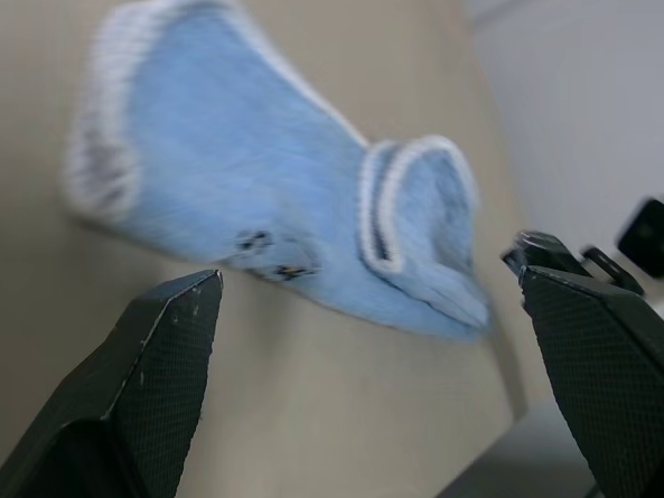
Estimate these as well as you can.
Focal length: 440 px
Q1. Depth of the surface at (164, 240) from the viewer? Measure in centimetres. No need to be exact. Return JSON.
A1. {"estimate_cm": 14}

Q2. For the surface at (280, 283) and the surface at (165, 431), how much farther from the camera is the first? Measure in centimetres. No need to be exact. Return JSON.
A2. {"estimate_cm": 12}

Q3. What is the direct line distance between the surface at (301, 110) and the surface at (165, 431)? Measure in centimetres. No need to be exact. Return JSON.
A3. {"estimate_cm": 19}

